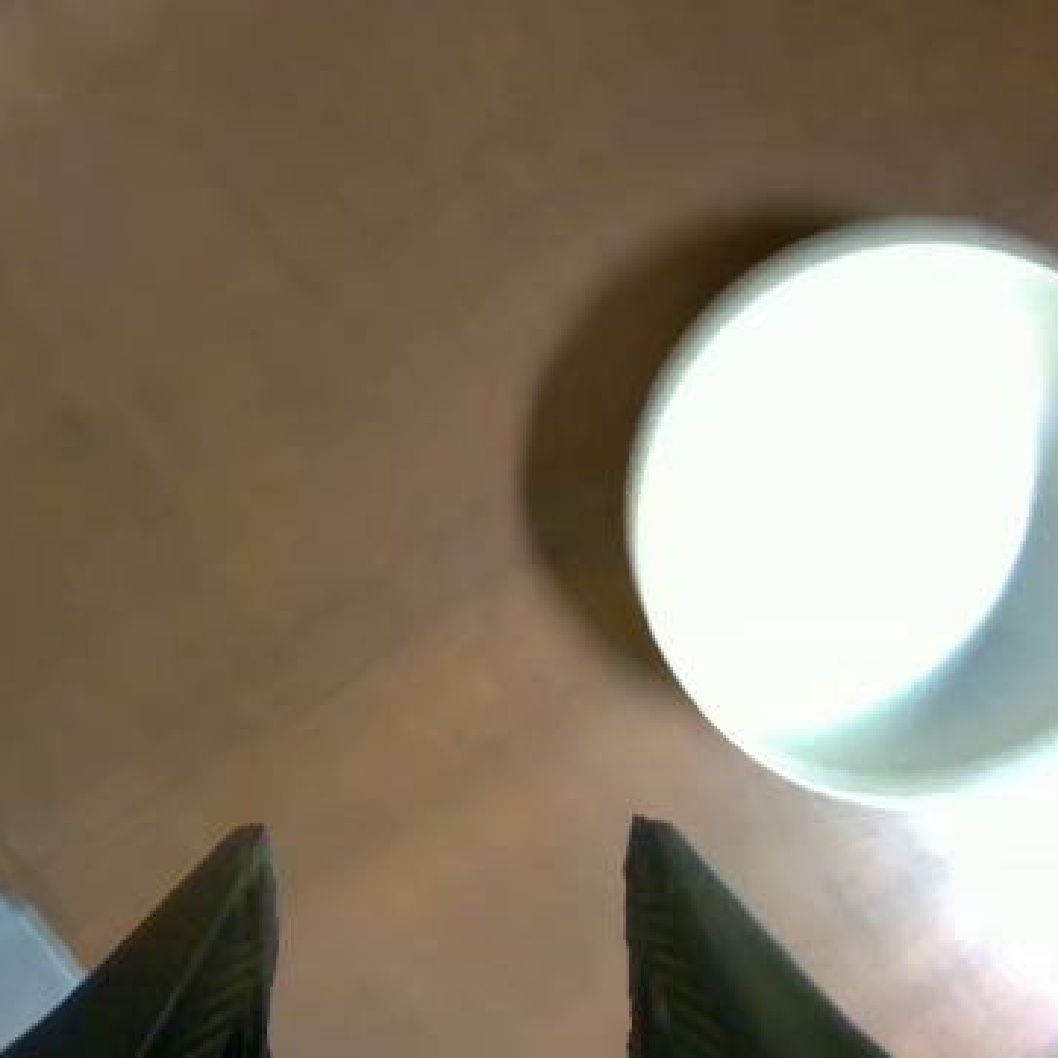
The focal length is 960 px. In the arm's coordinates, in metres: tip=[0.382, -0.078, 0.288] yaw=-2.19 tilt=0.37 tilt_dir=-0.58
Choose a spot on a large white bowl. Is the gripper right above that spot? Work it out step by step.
Large white bowl: pixel (918, 509)
Where the gripper would land: (445, 568)
Error right in the image: about 0.190 m
Error up in the image: about 0.025 m
Image right, in the arm's axes = (cos(yaw), sin(yaw)) = (cos(-2.19), sin(-2.19)) = (-0.580, -0.814)
Image up, in the arm's axes = (-sin(yaw), cos(yaw)) = (0.814, -0.580)
Move = error right * image right + error up * image up = 0.190 * (-0.580, -0.814) + 0.025 * (0.814, -0.580) = (-0.090, -0.169) m
Target = tip + move = (0.382, -0.078) + (-0.090, -0.169) = (0.292, -0.247) m
Length of the move = sqrt((-0.090)^2 + (-0.169)^2) = 0.191 m
Lined up (within 0.02 m)? 0.191 >= 0.02, so no
